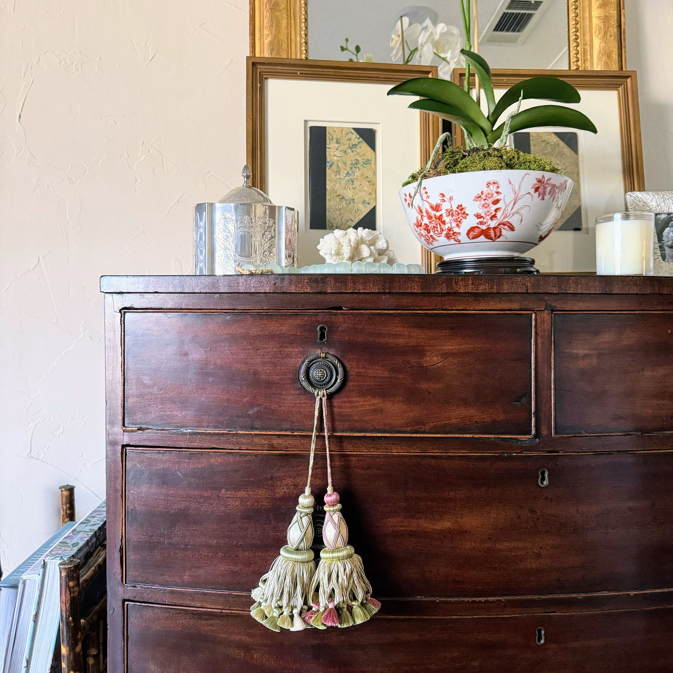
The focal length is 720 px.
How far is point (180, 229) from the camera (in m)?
1.31
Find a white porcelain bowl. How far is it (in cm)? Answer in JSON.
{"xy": [486, 211], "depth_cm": 95.9}
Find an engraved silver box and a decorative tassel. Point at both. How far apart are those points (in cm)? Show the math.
Engraved silver box: pixel (243, 231), depth ≈ 108.3 cm
Decorative tassel: pixel (301, 570), depth ≈ 86.3 cm
Difference in the image plane ≈ 44.9 cm
Depth difference = 108.3 - 86.3 = 22.0 cm
Straight-line distance = sqrt(difference in the image plane^2 + depth difference^2) = sqrt(44.9^2 + 22.0^2) = 50.0 cm
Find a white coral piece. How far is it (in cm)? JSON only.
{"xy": [356, 246], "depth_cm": 112.5}
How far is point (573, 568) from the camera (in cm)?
90.3
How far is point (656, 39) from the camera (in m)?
1.34
